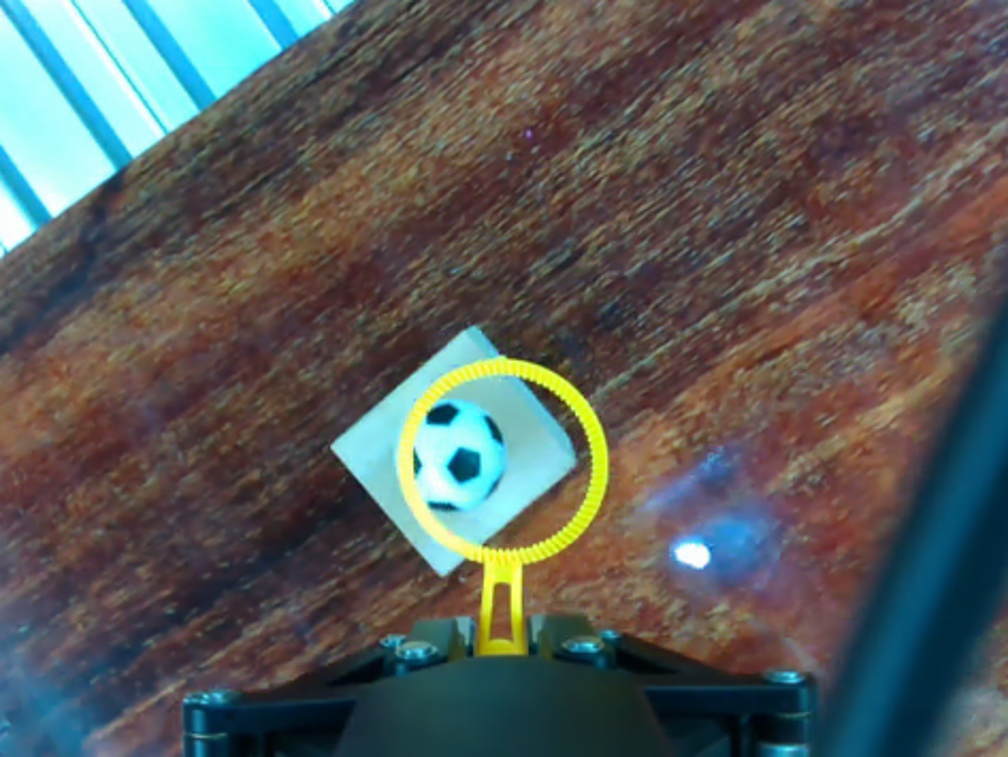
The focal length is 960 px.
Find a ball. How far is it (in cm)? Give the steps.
Position in the image: (459, 448)
Endpoints: (460, 401), (460, 510)
Span in the image = 510 - 401 = 109 px
Real span: about 3.3 cm
Depth = focal length * real span / span in the image = 960 * 3.3 / 109 = 29.1 cm
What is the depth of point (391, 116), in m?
0.37
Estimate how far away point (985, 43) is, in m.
0.36
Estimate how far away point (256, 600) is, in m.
0.39
